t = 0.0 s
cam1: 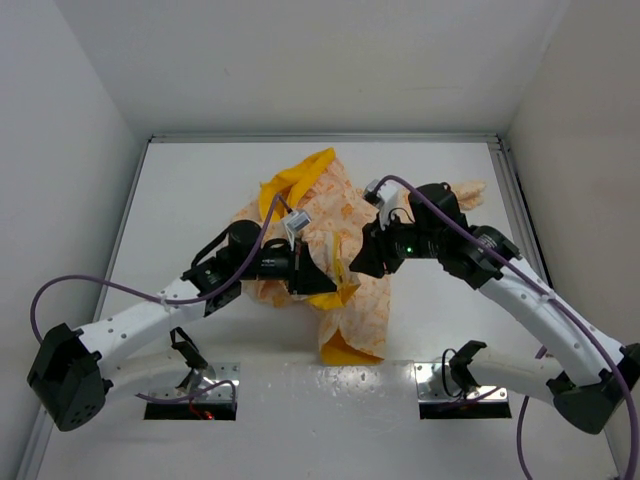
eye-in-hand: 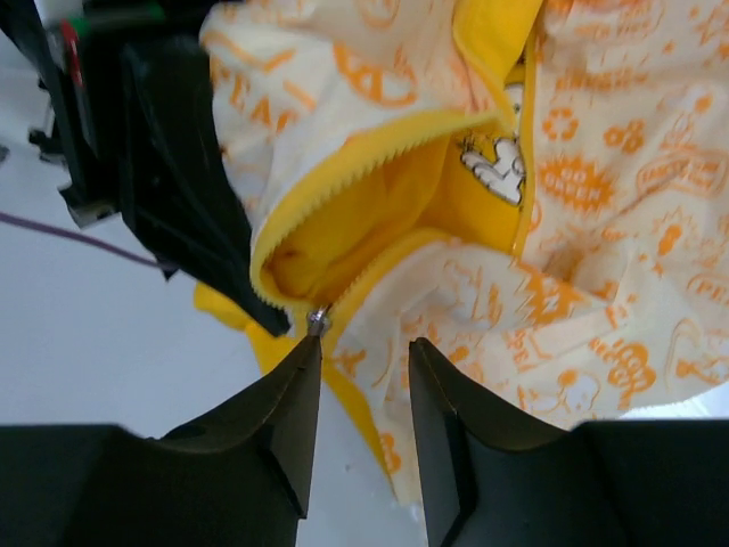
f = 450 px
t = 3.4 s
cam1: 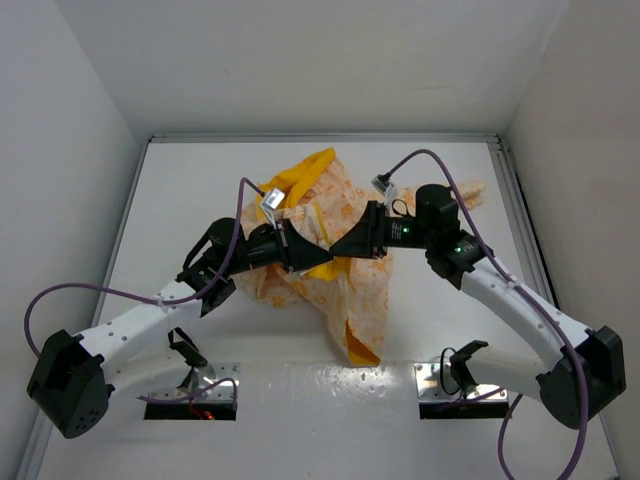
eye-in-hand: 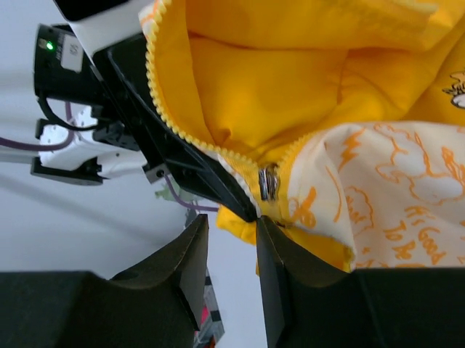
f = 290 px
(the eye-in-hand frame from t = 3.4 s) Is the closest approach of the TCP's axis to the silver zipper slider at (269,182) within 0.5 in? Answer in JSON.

{"answer": false}

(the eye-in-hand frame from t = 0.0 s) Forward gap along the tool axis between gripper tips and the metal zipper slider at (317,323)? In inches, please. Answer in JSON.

{"answer_in": 1.1}

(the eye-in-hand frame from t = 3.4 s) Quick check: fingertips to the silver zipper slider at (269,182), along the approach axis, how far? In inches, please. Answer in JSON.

{"answer_in": 0.4}

